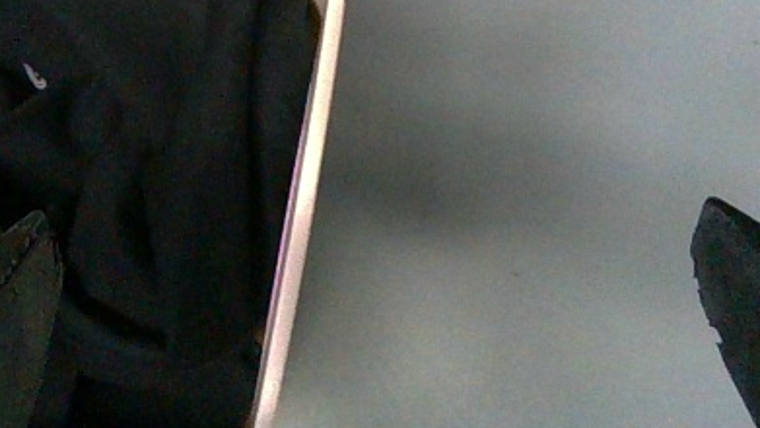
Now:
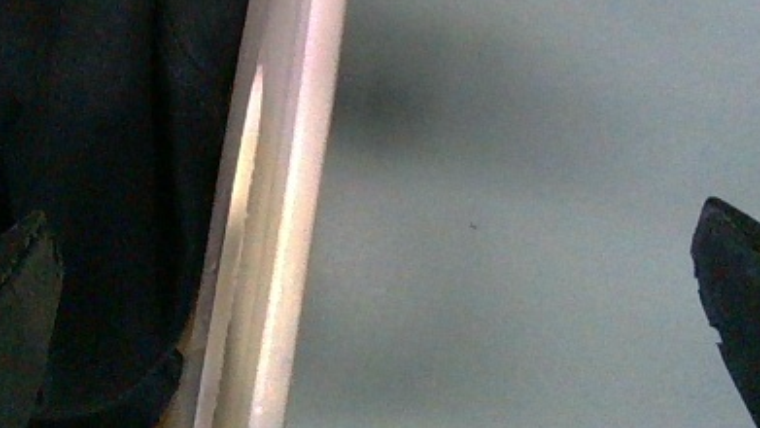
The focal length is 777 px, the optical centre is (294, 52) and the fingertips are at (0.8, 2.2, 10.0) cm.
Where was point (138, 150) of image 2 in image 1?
[237, 178]
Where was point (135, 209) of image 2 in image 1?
[233, 221]
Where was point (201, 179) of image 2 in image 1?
[279, 201]
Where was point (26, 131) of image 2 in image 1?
[156, 168]
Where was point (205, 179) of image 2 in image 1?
[281, 201]
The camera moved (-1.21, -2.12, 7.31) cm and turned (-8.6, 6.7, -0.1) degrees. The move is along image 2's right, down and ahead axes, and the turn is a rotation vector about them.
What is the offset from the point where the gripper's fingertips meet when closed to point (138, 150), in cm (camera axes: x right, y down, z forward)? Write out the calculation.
In image 1: (237, 178)
Lens distortion: small
With the camera's turn undone = (237, 178) rotated by (8.6, -6.7, 0.1) degrees = (145, 61)
Parallax in y = 61 - 150 = -89 px
Pixels from centre = 61 - 52 = 9 px
Depth = (focal length * move down - pixels from centre * move ahead) / parallax = (777 * (-2.12) - 9 * 7.31) / (-89) = (-1647.24 - 65.79) / (-89) = -1713.03 / (-89) = 19.2 cm
Right of the camera = (x - centre x) * depth / focal length = (138 - 294) * 19.2 / 777 = -3.9 cm
Down from the camera = (y - centre y) * depth / focal length = (150 - 52) * 19.2 / 777 = 2.4 cm
Offset = (right, down, depth) - fingertips = (-3.9, 2.4, 19.2) - (0.8, 2.2, 10.0) = (-4.7, 0.2, 9.2) cm
Between the fingers? no
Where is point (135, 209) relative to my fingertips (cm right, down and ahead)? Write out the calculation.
In image 1: (233, 221)
Lens distortion: small
With the camera's turn undone = (233, 221) rotated by (8.6, -6.7, 0.1) degrees = (142, 103)
Parallax in y = 103 - 209 = -106 px
Pixels from centre = 103 - 52 = 51 px
Depth = (focal length * move down - pixels from centre * move ahead) / parallax = (777 * (-2.12) - 51 * 7.31) / (-106) = (-1647.24 - 372.81) / (-106) = -2020.05 / (-106) = 19.1 cm
Right of the camera = (x - centre x) * depth / focal length = (135 - 294) * 19.1 / 777 = -3.9 cm
Down from the camera = (y - centre y) * depth / focal length = (209 - 52) * 19.1 / 777 = 3.9 cm
Offset = (right, down, depth) - fingertips = (-3.9, 3.9, 19.1) - (0.8, 2.2, 10.0) = (-4.7, 1.7, 9.1) cm
Between the fingers? no
